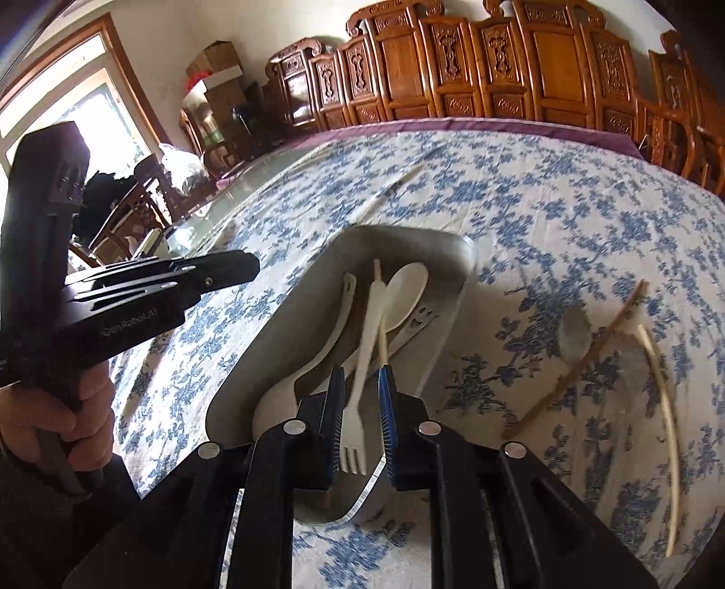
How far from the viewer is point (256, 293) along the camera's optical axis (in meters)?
0.316

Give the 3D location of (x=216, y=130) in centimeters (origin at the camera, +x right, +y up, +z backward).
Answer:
(-96.6, 117.3, -140.7)

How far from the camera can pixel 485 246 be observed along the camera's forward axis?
9.89 inches

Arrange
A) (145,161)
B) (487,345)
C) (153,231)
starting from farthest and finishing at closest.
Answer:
(145,161)
(153,231)
(487,345)

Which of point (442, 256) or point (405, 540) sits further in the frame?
point (442, 256)

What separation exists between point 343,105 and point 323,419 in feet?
5.225

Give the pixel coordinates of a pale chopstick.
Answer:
(664,390)

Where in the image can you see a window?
(82, 113)

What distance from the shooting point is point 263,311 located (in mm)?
290

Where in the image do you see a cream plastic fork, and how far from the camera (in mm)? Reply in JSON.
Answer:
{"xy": [363, 372], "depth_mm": 189}

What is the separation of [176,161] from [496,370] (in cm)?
213.1

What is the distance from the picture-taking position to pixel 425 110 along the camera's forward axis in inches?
40.04

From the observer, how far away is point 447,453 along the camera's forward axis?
6.5 centimetres

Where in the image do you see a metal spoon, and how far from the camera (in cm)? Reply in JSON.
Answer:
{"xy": [573, 333], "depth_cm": 16.4}

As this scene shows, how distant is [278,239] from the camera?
1.270 feet

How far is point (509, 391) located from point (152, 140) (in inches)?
97.24

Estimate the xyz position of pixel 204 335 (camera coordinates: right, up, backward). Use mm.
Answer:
(-190, -36, -300)

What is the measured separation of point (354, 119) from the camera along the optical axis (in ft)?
4.085

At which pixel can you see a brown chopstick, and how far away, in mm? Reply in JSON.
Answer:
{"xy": [584, 364], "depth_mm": 147}

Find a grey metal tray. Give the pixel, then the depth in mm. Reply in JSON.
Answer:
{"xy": [447, 247], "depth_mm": 205}

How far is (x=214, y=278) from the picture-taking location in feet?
0.459

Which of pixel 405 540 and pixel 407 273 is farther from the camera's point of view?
pixel 407 273

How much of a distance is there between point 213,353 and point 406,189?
1.081 feet
